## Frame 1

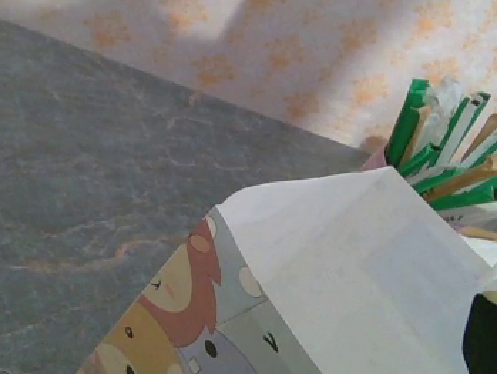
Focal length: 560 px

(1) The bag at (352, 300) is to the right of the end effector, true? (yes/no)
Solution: Yes
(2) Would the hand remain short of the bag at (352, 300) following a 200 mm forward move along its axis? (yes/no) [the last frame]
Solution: No
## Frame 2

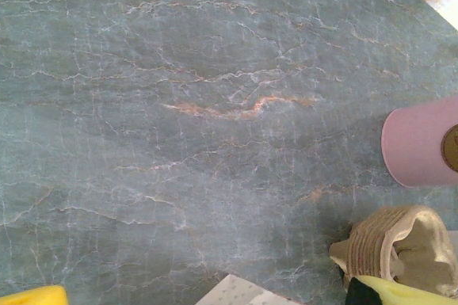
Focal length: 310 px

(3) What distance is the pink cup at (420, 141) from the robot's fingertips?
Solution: 364 mm
